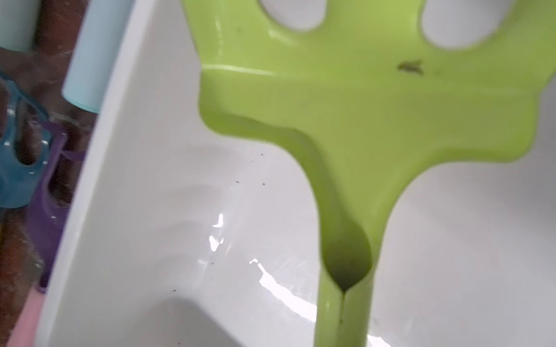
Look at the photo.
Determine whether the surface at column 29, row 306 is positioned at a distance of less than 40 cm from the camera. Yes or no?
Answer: yes
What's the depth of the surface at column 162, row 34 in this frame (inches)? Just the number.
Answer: 4.6
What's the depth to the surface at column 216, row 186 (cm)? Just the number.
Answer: 18.1
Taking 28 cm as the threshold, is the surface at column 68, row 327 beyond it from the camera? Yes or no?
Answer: no
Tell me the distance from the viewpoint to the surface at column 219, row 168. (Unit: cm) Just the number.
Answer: 17.7
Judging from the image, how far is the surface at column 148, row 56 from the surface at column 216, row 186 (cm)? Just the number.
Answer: 7.8
